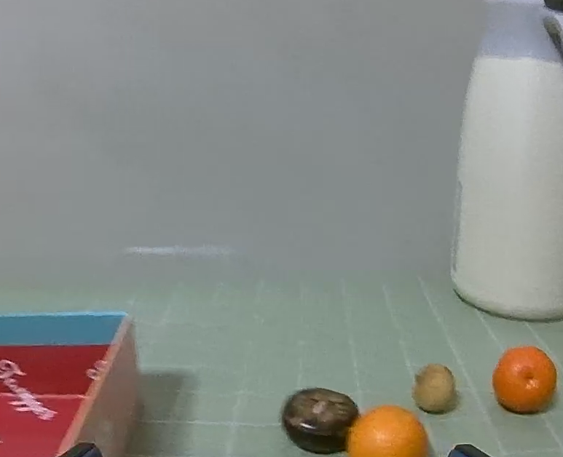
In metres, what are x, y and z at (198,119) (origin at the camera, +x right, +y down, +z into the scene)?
(-0.078, -0.105, 0.511)

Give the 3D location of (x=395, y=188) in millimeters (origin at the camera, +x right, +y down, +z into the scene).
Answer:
(108, -40, 510)

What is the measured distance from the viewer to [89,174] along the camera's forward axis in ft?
1.741

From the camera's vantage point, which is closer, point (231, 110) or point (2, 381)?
point (2, 381)

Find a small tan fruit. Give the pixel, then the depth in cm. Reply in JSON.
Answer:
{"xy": [434, 388], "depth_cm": 27.8}

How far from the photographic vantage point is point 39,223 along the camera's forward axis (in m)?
0.546

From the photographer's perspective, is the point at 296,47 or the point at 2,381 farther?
the point at 296,47

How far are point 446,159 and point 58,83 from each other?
0.389m

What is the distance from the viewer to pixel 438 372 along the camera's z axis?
28.2cm

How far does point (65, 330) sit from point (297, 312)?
191 millimetres

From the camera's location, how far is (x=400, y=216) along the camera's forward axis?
1.691 ft

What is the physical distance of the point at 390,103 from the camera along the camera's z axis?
1.618 ft

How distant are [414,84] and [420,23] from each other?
6.0cm

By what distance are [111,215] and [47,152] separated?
98 millimetres

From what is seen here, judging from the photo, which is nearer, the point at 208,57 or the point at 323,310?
the point at 323,310

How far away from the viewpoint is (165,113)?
1.678 ft

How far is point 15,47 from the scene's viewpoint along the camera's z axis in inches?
19.86

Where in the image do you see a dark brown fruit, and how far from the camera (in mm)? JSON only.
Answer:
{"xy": [319, 420], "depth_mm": 252}

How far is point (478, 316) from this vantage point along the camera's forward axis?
40.9 centimetres
